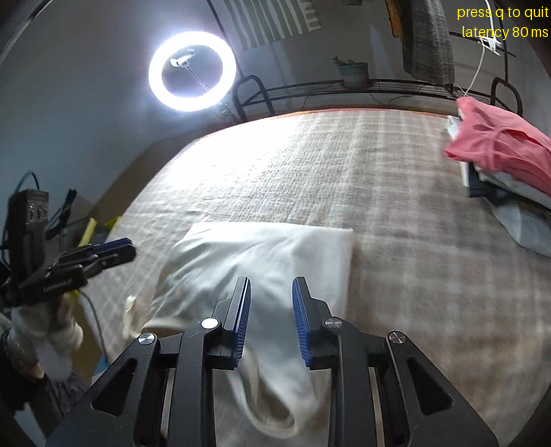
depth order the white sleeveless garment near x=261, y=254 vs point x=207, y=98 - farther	point x=207, y=98
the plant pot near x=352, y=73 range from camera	70.7 cm
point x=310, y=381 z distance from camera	13.4 cm
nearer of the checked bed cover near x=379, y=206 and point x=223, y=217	the checked bed cover near x=379, y=206
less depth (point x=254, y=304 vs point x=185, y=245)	point x=254, y=304
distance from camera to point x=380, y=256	19.3 cm
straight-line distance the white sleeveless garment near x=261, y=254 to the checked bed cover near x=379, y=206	15.0 cm
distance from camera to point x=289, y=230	22.7 cm
